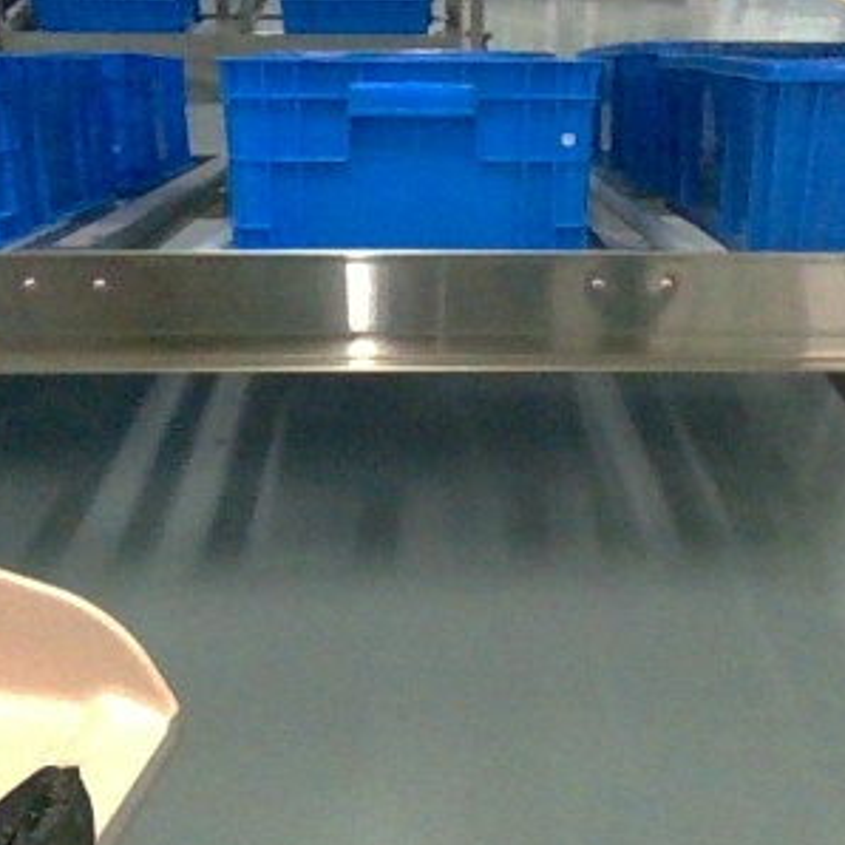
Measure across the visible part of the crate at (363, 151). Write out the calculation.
True span ≈ 29.0 cm
Opposite edges: (231, 151), (591, 151)
Apparent span = 591 − 231 = 360 px
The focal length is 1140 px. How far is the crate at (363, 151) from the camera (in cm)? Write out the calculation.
Distance = focal length × true span ÷ apparent span = 1140 × 29.0 ÷ 360 = 91.8 cm
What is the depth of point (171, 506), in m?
1.24
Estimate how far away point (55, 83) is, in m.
1.15
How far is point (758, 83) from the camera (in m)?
0.92
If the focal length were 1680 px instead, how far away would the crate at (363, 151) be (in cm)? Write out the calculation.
Distance = focal length × true span ÷ apparent span = 1680 × 29.0 ÷ 360 = 135.3 cm
